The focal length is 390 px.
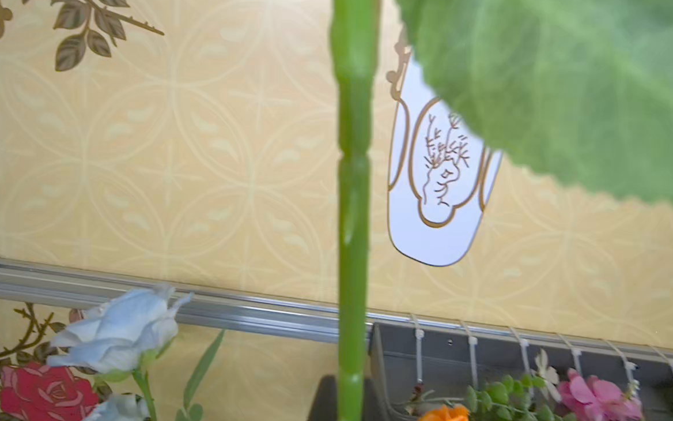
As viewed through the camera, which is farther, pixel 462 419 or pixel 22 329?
pixel 22 329

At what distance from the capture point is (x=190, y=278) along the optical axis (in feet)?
1.533

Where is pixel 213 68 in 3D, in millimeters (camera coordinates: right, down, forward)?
(-130, -141, 401)

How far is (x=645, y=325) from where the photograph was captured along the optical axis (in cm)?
48.3

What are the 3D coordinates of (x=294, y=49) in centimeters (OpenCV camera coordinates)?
(-4.4, -16.0, 39.7)

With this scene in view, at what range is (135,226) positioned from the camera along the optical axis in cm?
44.9

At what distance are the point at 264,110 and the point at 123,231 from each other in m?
0.212

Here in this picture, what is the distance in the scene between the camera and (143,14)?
15.14 inches

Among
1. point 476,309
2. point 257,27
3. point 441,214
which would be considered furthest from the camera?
point 476,309

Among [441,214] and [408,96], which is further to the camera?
[441,214]

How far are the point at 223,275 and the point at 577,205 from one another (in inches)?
16.53

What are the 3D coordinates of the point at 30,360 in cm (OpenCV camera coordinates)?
(-38.2, 17.3, 50.0)

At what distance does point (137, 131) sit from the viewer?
419mm

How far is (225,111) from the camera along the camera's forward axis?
41.3 cm

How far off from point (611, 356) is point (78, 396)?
0.651m

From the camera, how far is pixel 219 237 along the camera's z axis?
1.487 feet

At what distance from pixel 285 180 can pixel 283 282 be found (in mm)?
117

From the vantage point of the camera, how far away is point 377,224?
44.9 cm

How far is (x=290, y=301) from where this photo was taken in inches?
18.14

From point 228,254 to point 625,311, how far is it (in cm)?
48.5

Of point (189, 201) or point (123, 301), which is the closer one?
point (123, 301)

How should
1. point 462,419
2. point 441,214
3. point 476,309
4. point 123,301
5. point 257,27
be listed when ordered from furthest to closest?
point 476,309
point 441,214
point 257,27
point 462,419
point 123,301

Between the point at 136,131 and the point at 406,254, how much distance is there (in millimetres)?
330
